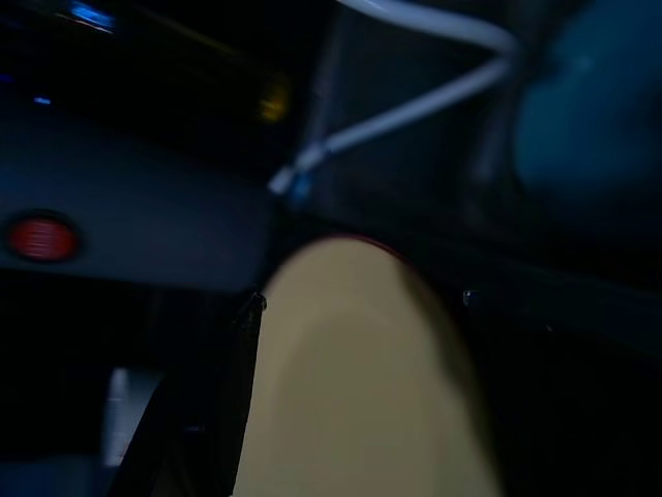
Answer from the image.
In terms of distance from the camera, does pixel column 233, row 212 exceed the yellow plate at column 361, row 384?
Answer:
yes
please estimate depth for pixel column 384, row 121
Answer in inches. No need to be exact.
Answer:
About 15 in.
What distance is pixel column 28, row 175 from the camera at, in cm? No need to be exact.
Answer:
26 cm or so.
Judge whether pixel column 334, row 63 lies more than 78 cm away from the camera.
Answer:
no
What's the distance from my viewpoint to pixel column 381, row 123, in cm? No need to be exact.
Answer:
Somewhere near 37 cm.
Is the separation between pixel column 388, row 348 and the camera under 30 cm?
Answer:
yes
